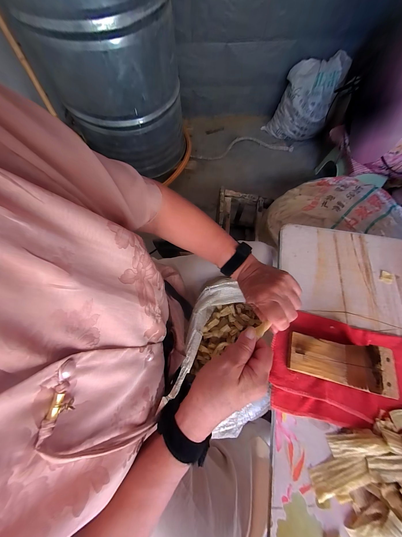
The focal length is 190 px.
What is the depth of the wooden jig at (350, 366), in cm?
27.7
